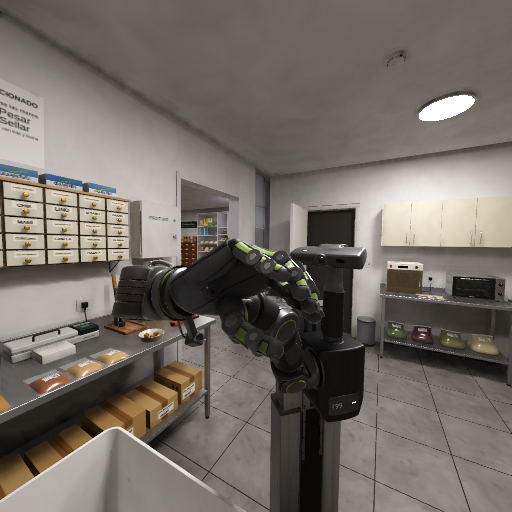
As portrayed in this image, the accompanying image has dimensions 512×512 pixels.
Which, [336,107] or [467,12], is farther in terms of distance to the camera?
[336,107]

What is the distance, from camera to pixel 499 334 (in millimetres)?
2748

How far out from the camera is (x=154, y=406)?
1.482m

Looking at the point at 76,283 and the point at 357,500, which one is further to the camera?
the point at 76,283

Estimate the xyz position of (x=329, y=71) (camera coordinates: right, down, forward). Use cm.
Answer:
(51.7, -129.8, 160.4)

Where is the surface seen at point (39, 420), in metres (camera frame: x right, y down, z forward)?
(-1.337, 1.016, 1.408)

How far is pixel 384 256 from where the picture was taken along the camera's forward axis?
129.92 inches

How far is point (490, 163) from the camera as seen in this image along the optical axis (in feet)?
8.942

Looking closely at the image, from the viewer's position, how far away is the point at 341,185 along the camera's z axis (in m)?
3.543

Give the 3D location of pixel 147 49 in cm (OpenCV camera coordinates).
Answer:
(-68.5, -130.3, 143.9)

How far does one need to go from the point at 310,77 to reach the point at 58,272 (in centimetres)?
219.2

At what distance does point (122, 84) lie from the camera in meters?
1.760

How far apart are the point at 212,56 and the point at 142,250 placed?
56.61 inches

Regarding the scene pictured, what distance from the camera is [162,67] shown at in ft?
5.201

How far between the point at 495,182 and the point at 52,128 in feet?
14.142

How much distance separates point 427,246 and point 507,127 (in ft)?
4.644

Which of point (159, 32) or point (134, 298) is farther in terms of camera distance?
point (159, 32)

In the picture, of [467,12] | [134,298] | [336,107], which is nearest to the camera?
[134,298]

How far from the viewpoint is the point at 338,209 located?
11.889 feet

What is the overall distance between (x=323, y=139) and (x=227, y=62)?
1.476 metres

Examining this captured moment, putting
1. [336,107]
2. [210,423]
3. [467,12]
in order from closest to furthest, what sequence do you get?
1. [467,12]
2. [210,423]
3. [336,107]

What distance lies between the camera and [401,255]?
3.199m

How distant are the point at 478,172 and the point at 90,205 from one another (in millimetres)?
4054
